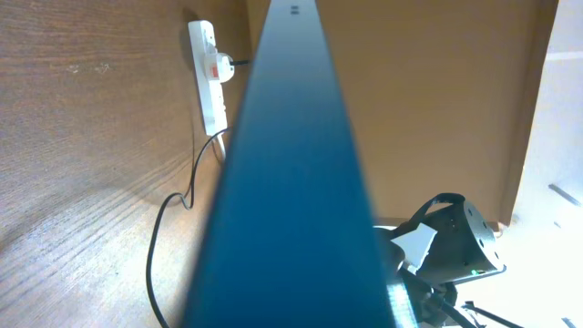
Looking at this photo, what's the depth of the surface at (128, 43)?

I'd estimate 365 millimeters.

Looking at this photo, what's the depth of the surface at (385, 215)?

I'd estimate 982 millimeters.

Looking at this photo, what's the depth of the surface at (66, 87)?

I'd estimate 280 millimeters.

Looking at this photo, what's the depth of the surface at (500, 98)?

I'd estimate 818 millimeters.

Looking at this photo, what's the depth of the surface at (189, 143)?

I'd estimate 511 millimeters.

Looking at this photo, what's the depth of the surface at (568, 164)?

I'd estimate 2274 millimeters.

